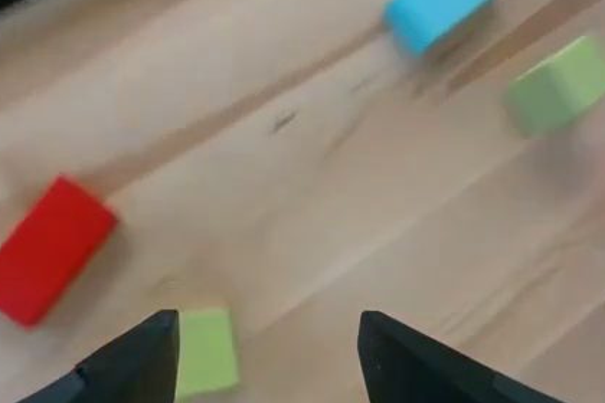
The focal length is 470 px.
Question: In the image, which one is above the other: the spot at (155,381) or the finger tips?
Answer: the finger tips

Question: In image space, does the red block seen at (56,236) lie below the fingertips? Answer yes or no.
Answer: no

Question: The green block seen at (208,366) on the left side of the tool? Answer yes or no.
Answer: yes

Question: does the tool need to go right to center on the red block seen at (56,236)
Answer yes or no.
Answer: no

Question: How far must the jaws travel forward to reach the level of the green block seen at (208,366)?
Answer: roughly 63 mm

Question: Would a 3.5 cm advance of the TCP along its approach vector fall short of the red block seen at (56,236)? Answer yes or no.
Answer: yes

